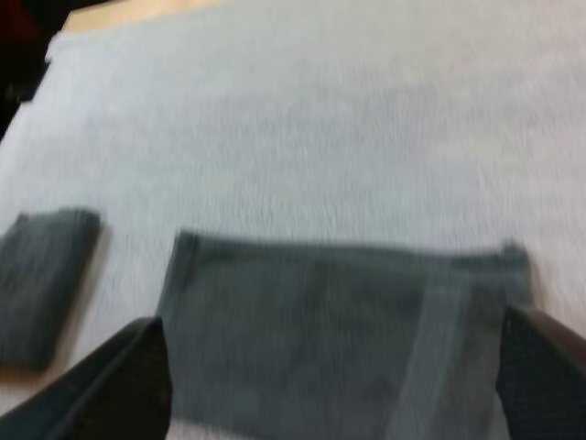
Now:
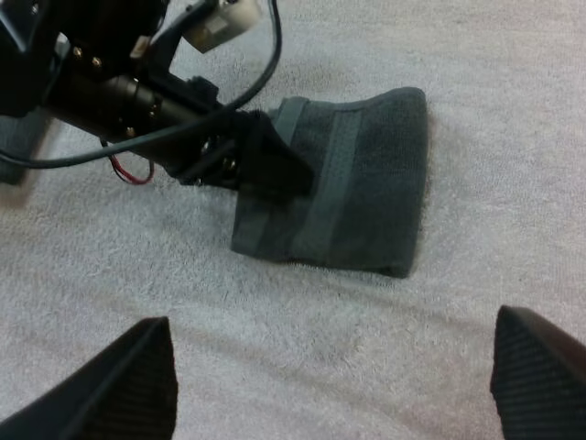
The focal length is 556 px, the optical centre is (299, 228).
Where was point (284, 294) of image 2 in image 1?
out of view
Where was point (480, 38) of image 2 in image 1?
[559, 122]
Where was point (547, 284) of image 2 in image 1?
out of view
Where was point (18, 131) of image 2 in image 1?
[39, 301]
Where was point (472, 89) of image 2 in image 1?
[560, 194]
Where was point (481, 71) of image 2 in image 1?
[568, 167]
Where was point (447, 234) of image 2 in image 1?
hidden
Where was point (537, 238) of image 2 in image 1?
out of view
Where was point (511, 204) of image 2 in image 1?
out of view
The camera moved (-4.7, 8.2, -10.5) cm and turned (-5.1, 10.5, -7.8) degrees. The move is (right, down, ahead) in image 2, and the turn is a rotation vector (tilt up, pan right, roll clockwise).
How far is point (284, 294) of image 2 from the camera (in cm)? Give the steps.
Match in image 1: out of view, so can't triangulate
Depth by eye ≈ 44.3 cm
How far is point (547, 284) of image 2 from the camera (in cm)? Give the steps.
Match in image 1: out of view, so can't triangulate
Depth by eye ≈ 39.6 cm
